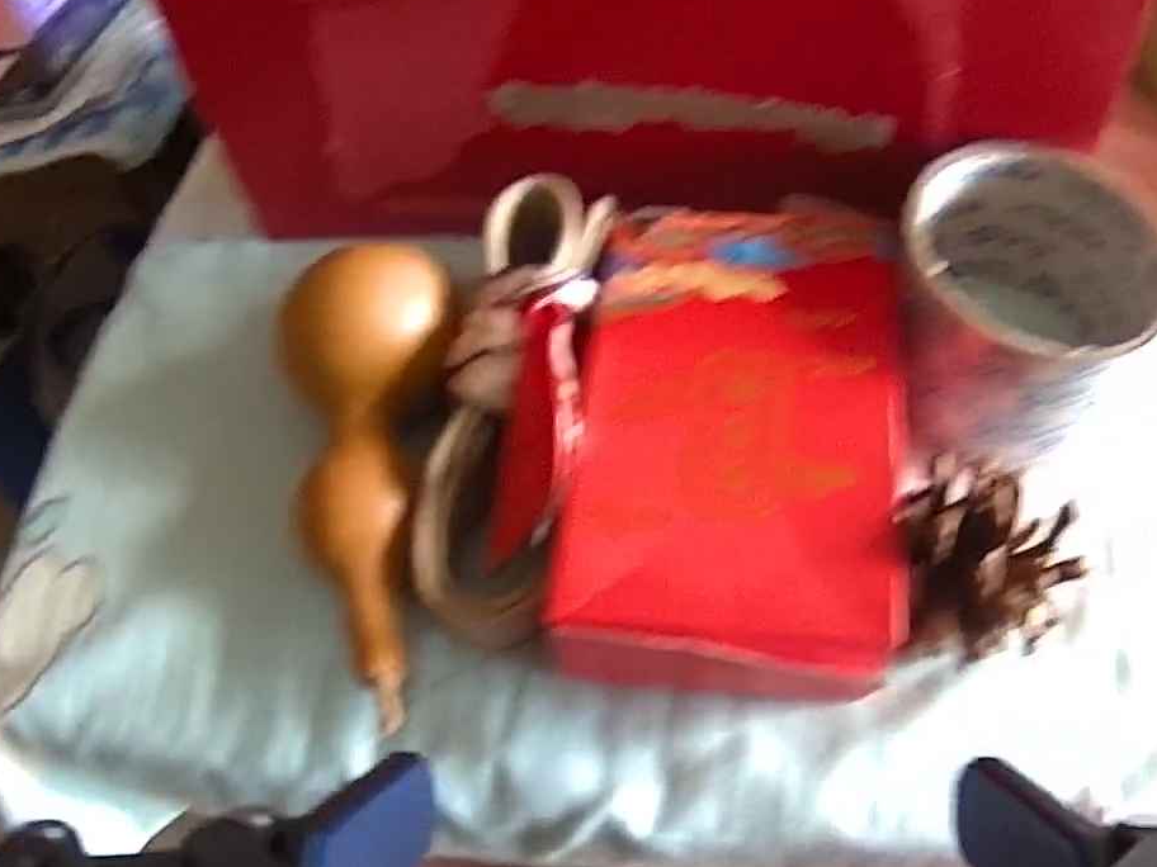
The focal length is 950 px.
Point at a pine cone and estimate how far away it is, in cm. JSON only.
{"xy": [986, 552], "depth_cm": 20.9}
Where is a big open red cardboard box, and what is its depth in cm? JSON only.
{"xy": [650, 65], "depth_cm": 24.2}
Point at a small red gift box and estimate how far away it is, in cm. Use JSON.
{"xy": [738, 483], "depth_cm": 22.2}
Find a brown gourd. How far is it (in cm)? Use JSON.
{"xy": [350, 404], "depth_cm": 24.6}
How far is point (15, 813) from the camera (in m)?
0.24
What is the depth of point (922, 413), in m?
0.27
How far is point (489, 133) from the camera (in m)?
0.27
